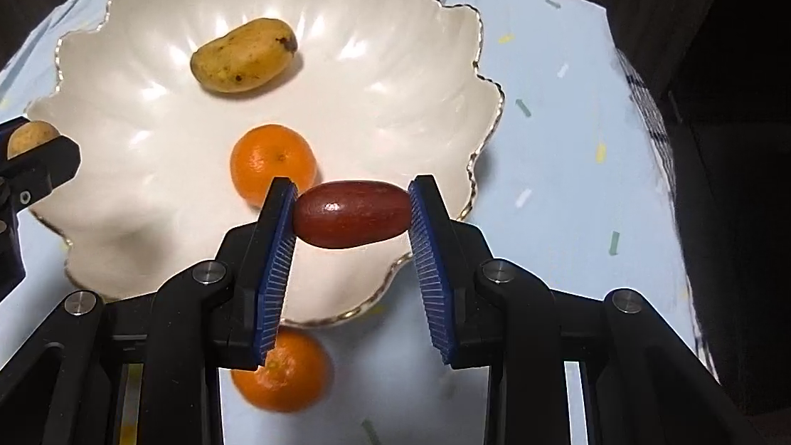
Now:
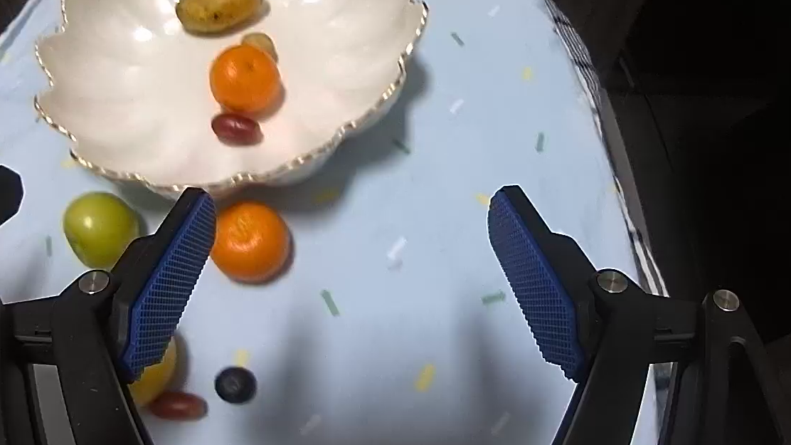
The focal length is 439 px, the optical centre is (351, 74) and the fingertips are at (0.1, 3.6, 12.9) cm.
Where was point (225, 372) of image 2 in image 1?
out of view
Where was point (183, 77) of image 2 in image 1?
[200, 149]
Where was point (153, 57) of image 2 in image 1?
[165, 119]
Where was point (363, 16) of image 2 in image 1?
[416, 82]
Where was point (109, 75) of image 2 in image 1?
[113, 142]
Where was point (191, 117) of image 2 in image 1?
[208, 207]
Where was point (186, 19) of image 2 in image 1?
[203, 78]
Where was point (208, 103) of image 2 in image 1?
[229, 194]
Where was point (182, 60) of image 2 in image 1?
[198, 126]
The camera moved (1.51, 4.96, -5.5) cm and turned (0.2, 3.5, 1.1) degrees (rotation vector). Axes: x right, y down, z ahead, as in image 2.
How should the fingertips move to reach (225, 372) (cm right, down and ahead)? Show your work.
Match in image 1: out of view, so can't triangulate
Depth ≈ 17.8 cm
Right of the camera ≈ -6.4 cm
Down from the camera ≈ 15.1 cm
From the fingertips = (right, down, depth) - fingertips = (-6.4, 15.1, 17.8) - (0.1, 3.6, 12.9) = (-6.5, 11.5, 4.9) cm
Between the fingers? no
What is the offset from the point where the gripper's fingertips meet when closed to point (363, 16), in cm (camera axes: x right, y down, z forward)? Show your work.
Match in image 1: (416, 82)
Lens distortion: small
Corrected for the turn = (416, 82) rotated by (-0.2, -3.5, -1.1) degrees = (389, 82)
Parallax in y = 82 - 16 = 66 px
Pixels from centre = 82 - 74 = 8 px
Depth = (focal length · move down - pixels from centre · move ahead) / parallax = (439 · 4.96 - 8 · (-5.5)) / 66 = (2177.44 - (-44)) / 66 = 2221.44 / 66 = 33.7 cm
Right of the camera = (x - centre x) · depth / focal length = (363 - 351) · 33.7 / 439 = 0.9 cm
Down from the camera = (y - centre y) · depth / focal length = (16 - 74) · 33.7 / 439 = -4.5 cm
From the fingertips = (right, down, depth) - fingertips = (0.9, -4.5, 33.7) - (0.1, 3.6, 12.9) = (0.8, -8.1, 20.8) cm
Between the fingers? no
